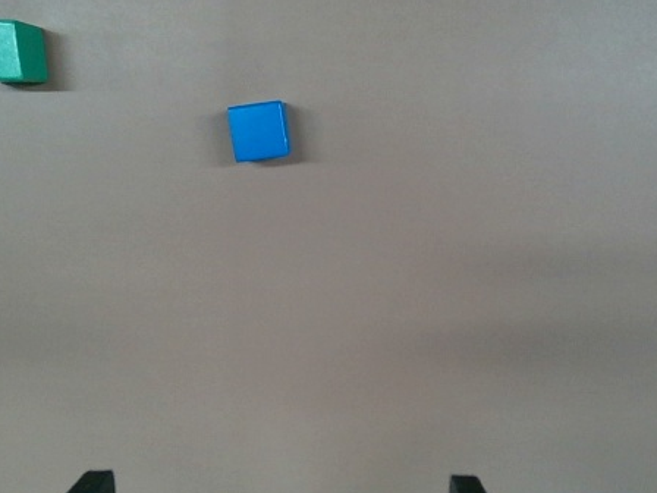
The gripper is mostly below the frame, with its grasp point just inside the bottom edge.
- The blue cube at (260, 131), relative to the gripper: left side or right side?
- left
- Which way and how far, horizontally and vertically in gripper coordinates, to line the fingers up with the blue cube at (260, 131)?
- left by 4.6cm / up by 15.4cm
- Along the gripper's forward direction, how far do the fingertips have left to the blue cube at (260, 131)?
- 37.4cm
